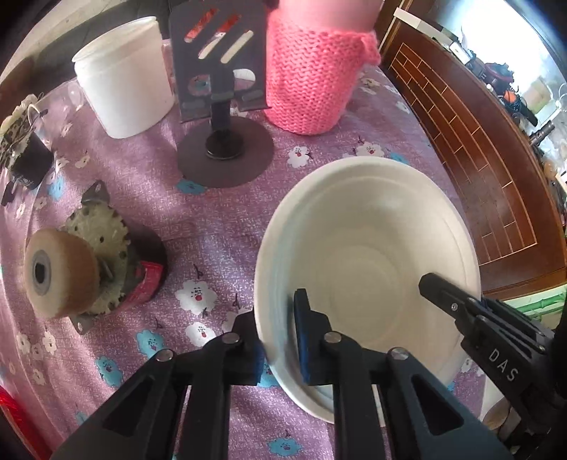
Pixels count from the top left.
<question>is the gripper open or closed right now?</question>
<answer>it's open</answer>
<question>Distance of the white jar located at (124, 95) from the lens?</question>
<answer>4.5 inches.</answer>
<question>How far away from the viewer does the dark phone stand located at (223, 103) sit?</question>
<answer>4.7 inches.</answer>
<question>What distance separates the white bowl located at (368, 255) from the camera?</question>
<answer>5.8 inches.</answer>
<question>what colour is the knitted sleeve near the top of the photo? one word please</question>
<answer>pink</answer>
<question>Which object has the greater depth, point (128, 357) or point (157, 172)?</question>
<answer>Point (157, 172).</answer>
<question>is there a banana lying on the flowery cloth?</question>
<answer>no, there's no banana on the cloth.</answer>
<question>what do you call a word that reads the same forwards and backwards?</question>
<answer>a palindrome</answer>
